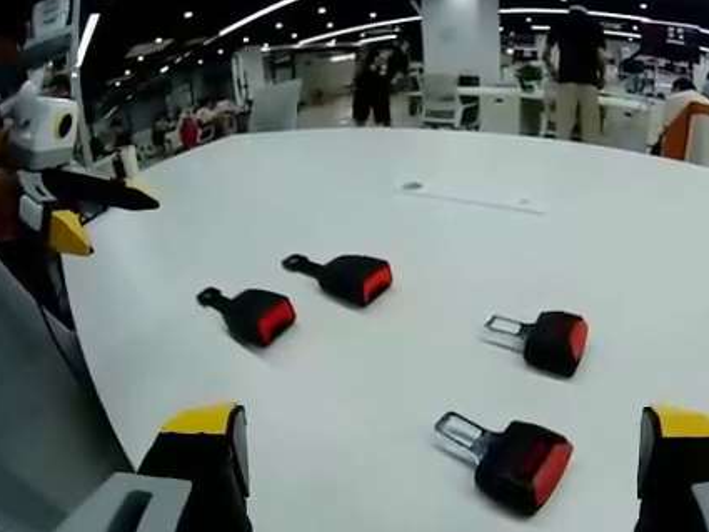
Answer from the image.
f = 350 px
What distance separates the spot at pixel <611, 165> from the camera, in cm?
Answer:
Around 68.6 cm.
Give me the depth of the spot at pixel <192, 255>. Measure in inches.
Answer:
Around 21.8 in.
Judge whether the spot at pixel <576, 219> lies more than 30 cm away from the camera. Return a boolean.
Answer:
True
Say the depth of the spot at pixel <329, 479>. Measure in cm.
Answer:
Around 20.7 cm.
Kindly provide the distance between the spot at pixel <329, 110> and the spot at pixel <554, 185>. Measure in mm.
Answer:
Around 5786 mm.
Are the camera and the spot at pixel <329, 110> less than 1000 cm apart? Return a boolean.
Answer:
True
